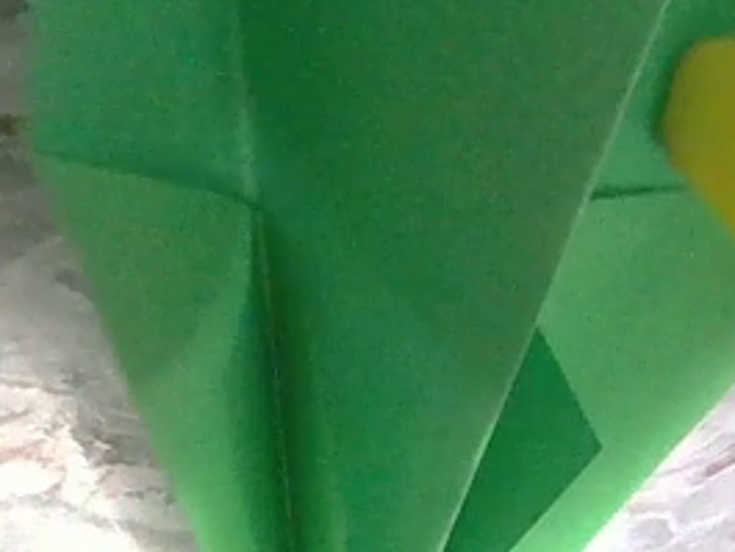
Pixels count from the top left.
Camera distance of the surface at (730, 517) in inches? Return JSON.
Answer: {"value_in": 8.3}
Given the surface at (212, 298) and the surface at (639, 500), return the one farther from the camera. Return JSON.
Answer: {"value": "surface at (639, 500)"}
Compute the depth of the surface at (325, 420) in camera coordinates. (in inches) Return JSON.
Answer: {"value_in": 4.9}
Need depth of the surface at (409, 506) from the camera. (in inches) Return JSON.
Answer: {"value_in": 4.8}
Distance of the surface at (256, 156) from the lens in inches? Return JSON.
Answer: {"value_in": 4.6}
